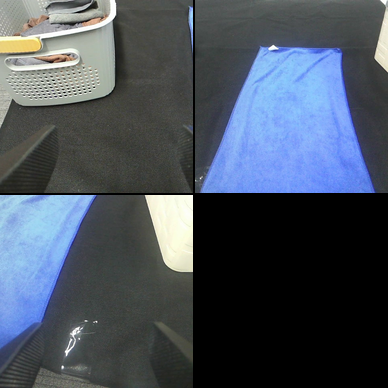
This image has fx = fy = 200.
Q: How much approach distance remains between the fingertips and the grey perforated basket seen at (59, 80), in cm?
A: 25.7 centimetres
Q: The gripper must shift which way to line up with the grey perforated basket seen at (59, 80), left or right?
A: Left
